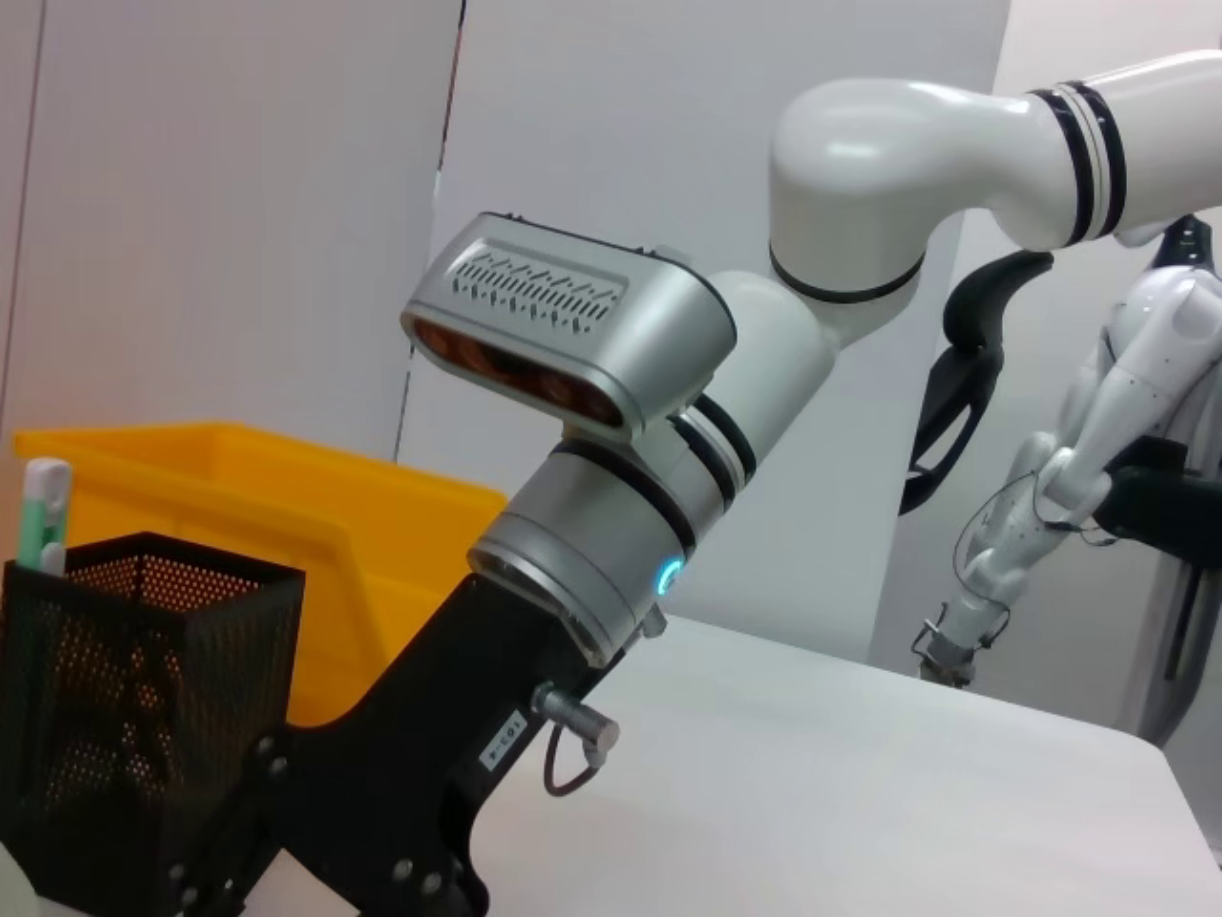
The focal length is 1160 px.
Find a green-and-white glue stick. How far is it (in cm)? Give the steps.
Location: (41, 507)
Endpoints: (39, 570), (48, 460)
Span in pixels = √((48 − 39)² + (570 − 460)²) = 110 px
Physical span ≈ 3.7 cm
Distance from the camera = focal length × physical span / span in pixels = 1160 × 3.7 / 110 = 39.0 cm
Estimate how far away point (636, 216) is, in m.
0.871
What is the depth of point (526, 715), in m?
0.328
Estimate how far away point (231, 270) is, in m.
0.700
